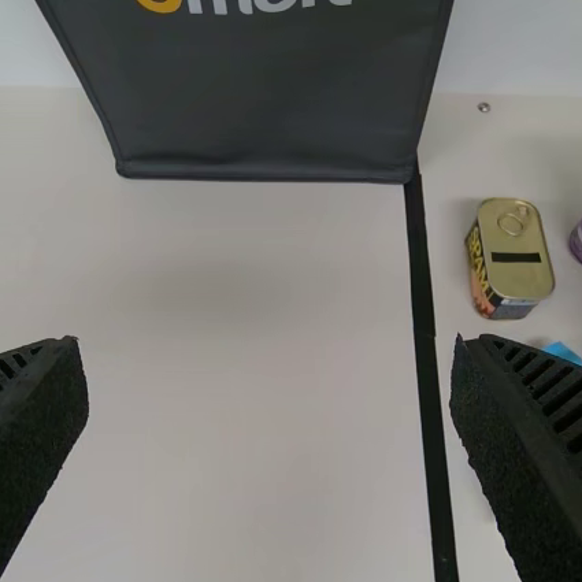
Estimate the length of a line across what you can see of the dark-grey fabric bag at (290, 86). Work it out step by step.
Actual size ≈ 29.1 cm
Edges: (84, 86), (432, 86)
Size in pixels = 432 - 84 = 348 px
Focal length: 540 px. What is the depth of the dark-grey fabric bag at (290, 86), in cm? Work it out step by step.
Distance = focal length * actual size / size in pixels = 540 * 29.1 / 348 = 45.2 cm
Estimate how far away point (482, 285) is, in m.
0.460
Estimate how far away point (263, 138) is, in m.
0.497
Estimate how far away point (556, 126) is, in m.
0.585
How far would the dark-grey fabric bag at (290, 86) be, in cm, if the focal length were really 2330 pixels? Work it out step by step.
Distance = focal length * actual size / size in pixels = 2330 * 29.1 / 348 = 194.8 cm
